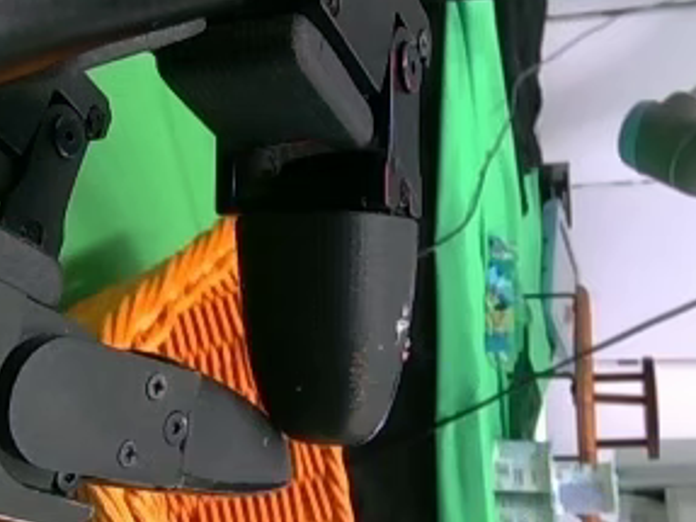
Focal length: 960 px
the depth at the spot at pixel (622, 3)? 1749 millimeters
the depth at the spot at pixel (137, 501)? 249 millimeters
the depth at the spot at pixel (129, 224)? 427 millimeters
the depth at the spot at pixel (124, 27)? 78 millimeters
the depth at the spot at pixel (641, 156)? 1498 millimeters
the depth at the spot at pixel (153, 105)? 459 millimeters
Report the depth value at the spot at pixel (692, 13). 1734 millimeters
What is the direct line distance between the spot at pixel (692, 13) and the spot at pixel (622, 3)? 123 millimeters
